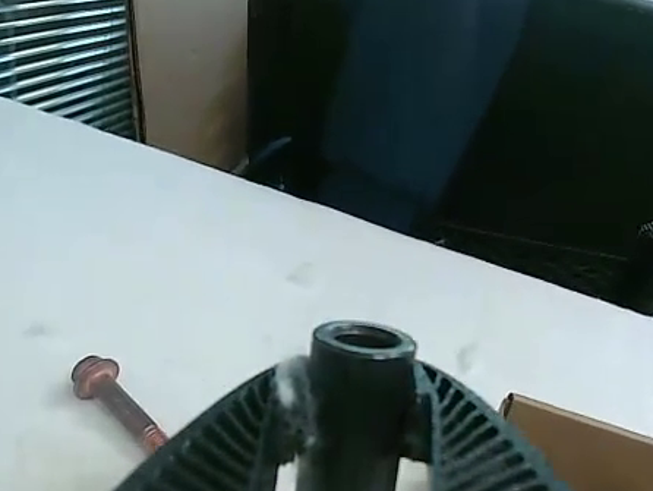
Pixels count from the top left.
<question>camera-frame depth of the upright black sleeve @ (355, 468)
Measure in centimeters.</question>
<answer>12.5 cm.</answer>
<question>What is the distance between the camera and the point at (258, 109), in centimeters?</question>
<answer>219.3 cm.</answer>
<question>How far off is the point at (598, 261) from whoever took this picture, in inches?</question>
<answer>30.5 in.</answer>
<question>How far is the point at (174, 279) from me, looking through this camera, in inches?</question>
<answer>16.0 in.</answer>
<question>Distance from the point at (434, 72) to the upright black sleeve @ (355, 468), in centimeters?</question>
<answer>45.8 cm.</answer>
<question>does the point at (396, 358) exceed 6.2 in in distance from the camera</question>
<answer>No.</answer>
